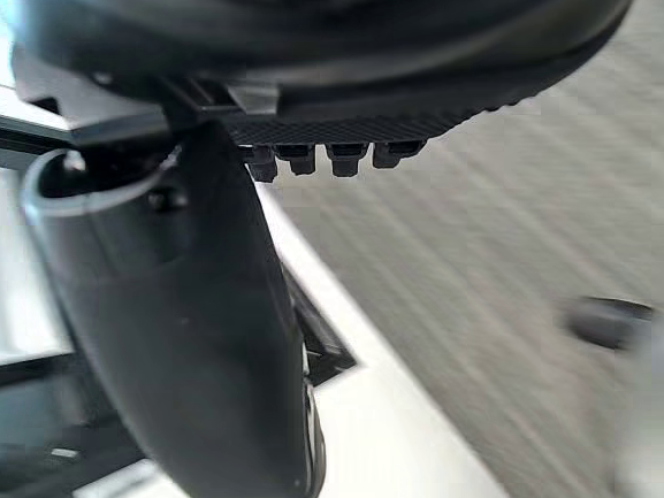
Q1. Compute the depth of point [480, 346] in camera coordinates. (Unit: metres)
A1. 0.605 m

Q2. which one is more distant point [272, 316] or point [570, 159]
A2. Point [570, 159]

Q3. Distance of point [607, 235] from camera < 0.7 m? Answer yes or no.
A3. Yes

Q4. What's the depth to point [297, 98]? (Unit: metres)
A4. 0.054 m

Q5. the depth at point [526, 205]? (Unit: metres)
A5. 0.568 m

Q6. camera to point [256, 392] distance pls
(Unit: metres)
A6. 0.070 m

